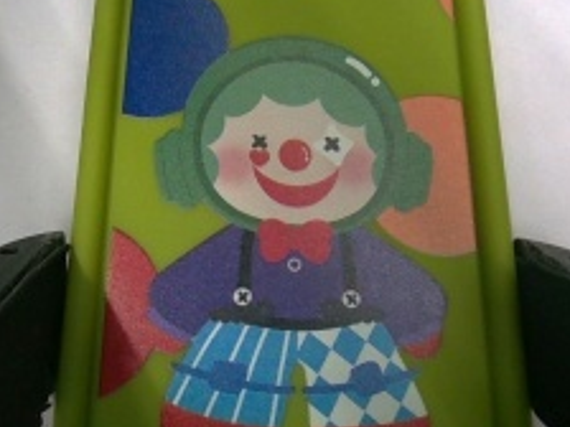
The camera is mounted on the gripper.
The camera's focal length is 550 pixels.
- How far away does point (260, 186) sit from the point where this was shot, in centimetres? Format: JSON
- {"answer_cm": 8.7}
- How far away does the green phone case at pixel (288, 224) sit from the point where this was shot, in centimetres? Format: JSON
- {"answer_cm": 8.5}
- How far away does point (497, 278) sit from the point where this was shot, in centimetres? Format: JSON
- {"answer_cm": 8.6}
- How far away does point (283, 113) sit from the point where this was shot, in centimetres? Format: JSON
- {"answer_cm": 9.1}
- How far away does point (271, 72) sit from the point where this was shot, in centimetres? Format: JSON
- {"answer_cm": 9.3}
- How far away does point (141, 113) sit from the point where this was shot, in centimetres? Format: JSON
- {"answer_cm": 8.9}
